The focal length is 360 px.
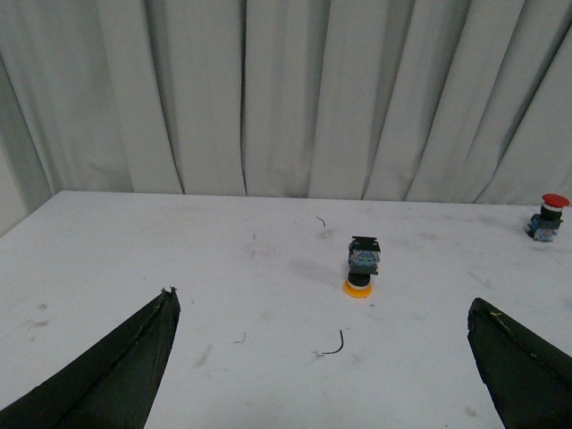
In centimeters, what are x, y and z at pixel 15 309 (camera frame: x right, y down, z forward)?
(-33.3, 11.1, 43.3)

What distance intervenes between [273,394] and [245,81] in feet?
1.501

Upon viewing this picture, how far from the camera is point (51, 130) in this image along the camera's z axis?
0.621 meters

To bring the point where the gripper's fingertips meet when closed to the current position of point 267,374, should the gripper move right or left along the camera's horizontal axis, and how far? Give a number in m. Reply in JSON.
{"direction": "left", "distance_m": 0.029}

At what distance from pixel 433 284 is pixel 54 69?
2.176 ft

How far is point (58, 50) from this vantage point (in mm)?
544

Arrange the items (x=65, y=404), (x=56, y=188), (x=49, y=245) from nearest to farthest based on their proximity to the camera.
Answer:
(x=65, y=404)
(x=49, y=245)
(x=56, y=188)

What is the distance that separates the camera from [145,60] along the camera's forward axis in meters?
0.537

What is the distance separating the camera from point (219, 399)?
0.343m

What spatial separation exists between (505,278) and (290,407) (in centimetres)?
37.6

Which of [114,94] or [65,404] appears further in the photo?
[114,94]

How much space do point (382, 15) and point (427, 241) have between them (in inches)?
13.91

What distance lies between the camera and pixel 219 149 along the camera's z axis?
63.3 centimetres

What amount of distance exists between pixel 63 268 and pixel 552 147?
2.690 feet

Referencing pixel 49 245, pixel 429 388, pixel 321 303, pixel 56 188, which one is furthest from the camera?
pixel 56 188

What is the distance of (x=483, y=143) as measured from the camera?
62.3 centimetres

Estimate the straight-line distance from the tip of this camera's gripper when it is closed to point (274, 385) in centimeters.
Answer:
29.6

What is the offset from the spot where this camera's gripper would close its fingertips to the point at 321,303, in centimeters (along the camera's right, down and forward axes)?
(3.6, 8.7, 35.8)

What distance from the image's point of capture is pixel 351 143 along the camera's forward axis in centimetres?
61.7

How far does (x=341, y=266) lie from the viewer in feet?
1.730

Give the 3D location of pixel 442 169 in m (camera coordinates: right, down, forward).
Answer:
(0.286, -0.092, 0.650)

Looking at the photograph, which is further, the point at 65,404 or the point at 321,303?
the point at 321,303

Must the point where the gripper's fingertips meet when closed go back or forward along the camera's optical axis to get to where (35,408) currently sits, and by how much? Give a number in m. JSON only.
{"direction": "back", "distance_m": 0.042}

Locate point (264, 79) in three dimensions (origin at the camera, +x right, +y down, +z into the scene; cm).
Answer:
(-3.4, -22.0, 56.1)

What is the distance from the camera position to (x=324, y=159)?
638 mm

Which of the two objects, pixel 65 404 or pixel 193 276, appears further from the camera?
pixel 193 276

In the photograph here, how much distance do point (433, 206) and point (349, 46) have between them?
1.144ft
